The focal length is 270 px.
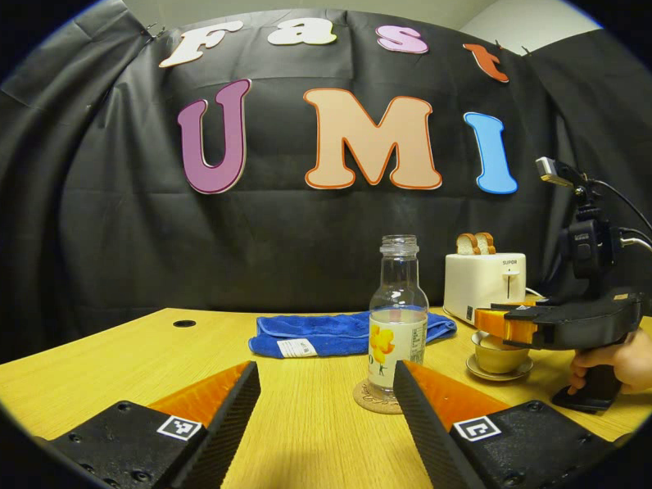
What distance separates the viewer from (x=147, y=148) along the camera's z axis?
0.57 m

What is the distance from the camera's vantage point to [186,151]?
57.8cm

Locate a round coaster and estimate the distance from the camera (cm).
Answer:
(373, 401), 23.2 cm

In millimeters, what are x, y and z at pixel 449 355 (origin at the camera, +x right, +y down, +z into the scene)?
(192, 194, 342)

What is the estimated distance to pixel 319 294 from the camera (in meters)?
0.61

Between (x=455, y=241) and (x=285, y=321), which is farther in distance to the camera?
(x=455, y=241)

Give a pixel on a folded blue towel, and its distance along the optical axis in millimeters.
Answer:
[329,334], 428 millimeters

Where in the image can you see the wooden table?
(296,459)

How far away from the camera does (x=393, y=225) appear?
0.61 metres

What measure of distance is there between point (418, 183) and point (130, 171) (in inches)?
30.88

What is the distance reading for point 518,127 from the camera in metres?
0.60

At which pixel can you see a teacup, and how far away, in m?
[498, 357], 0.229 m

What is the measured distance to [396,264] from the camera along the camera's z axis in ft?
0.79

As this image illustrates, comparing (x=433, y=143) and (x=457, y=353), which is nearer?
(x=457, y=353)

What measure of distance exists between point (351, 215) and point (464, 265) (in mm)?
288

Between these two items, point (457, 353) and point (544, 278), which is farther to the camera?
point (544, 278)

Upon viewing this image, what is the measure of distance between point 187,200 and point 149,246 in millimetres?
175

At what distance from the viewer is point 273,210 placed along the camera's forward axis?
0.59 metres

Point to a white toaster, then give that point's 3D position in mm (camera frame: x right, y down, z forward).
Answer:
(483, 283), at (298, 83, 427)

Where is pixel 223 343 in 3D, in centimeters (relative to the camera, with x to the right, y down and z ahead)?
(-18.5, 20.1, 41.4)

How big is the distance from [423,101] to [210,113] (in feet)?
1.94

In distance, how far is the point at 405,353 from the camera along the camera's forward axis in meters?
0.22
